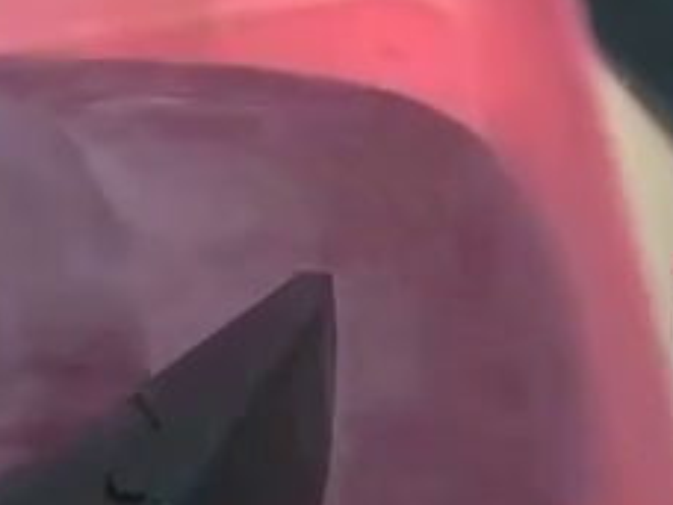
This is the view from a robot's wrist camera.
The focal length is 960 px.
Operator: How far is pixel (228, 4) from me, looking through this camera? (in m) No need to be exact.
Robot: 0.23 m.
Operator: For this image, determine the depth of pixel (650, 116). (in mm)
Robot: 213 mm.
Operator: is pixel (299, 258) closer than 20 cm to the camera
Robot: Yes.
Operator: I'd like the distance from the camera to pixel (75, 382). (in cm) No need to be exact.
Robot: 16 cm.
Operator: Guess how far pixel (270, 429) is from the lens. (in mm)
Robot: 77 mm.
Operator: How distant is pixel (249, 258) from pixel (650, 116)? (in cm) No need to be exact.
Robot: 10 cm.
